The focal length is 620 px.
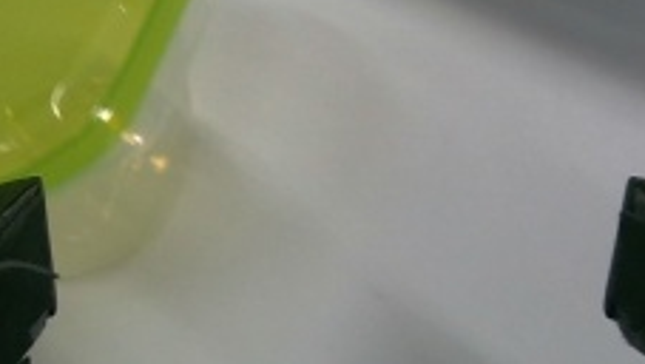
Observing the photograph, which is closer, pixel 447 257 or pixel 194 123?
pixel 447 257

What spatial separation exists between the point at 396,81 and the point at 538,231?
0.062m

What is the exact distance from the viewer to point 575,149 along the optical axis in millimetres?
174

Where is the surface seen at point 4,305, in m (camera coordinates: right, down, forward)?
(-0.040, 0.016, 0.074)

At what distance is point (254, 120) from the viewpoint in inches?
7.51

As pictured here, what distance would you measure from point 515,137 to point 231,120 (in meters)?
0.084

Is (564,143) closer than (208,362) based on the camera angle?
No

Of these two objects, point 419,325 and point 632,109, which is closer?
point 419,325

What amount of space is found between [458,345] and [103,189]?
110 millimetres

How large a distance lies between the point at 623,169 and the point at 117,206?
142 millimetres

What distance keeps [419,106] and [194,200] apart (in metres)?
0.072

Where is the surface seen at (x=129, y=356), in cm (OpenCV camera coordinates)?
(-5.0, 4.6, 15.8)

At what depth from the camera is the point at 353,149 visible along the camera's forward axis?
0.597 ft

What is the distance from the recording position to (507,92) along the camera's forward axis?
0.186m

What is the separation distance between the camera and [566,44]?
192 mm

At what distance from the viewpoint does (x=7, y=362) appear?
75 mm

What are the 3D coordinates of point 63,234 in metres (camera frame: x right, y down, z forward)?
(-0.077, 0.016, 0.178)

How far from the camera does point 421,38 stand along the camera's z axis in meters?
0.200

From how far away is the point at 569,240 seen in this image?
16.1 centimetres

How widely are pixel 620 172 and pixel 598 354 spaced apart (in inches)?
1.97

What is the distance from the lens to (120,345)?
0.523 ft
